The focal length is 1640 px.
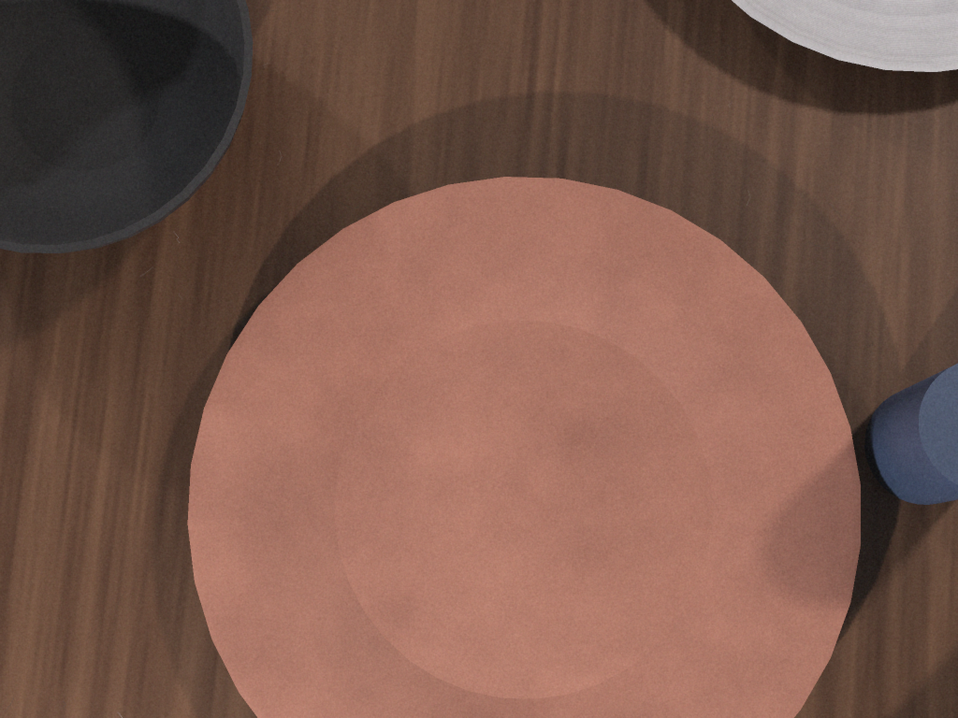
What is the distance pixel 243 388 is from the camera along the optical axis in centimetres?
60.1

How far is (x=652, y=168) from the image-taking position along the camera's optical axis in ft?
2.066

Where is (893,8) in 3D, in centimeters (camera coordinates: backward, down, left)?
(-62.8, -13.5, -15.9)

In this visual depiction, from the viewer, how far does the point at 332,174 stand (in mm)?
630

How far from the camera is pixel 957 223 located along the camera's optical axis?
24.67 inches

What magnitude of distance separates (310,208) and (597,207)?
0.110 m

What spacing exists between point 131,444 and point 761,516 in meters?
0.236

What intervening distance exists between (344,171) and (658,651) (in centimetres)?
21.6

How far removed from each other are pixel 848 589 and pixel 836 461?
0.152ft

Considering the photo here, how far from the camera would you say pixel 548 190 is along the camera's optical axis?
610 millimetres

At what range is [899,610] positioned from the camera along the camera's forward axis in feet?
1.988

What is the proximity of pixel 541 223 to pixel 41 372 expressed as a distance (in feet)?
0.646

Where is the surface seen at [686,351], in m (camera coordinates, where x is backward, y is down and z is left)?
(-0.611, -0.003, -0.077)

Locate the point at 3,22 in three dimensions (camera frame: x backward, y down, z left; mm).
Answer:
(-629, -129, 183)

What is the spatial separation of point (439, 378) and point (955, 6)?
24.5 cm

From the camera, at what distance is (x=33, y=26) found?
0.632 meters

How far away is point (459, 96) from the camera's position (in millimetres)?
634

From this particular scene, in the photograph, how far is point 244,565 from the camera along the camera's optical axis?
1.948 ft
